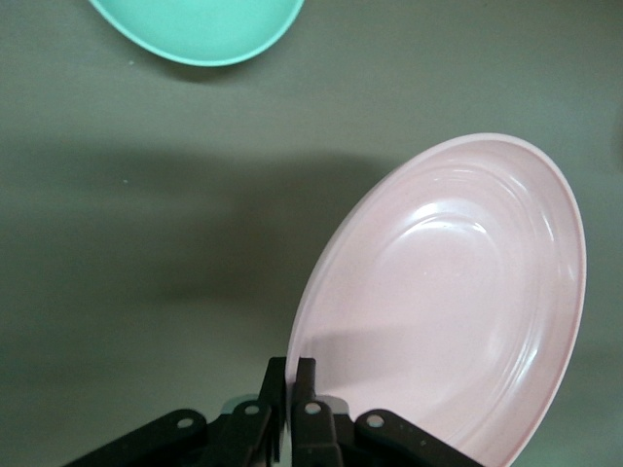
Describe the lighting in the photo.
The lighting is dim and soft, with a broad shadow on the left and glossy highlights on the right.
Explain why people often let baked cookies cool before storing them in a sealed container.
Warm cookies give off steam that gets trapped in the container and makes them soggy.
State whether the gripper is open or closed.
closed on the rim of a plate
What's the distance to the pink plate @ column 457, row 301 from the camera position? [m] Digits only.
0.204
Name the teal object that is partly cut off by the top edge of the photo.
a plate or shallow dish
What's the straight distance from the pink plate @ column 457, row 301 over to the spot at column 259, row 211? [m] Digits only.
0.177
